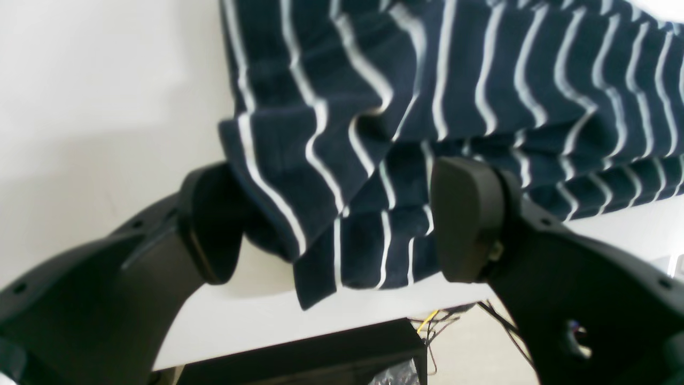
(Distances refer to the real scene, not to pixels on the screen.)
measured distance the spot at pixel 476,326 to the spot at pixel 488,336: 7.0 cm.
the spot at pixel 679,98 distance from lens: 19.7 cm.
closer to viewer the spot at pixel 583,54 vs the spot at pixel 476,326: The spot at pixel 583,54.
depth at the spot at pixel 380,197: 17.0 cm.
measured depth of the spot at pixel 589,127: 18.0 cm.
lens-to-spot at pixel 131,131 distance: 16.1 cm.
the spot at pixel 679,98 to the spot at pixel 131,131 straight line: 35.6 cm.
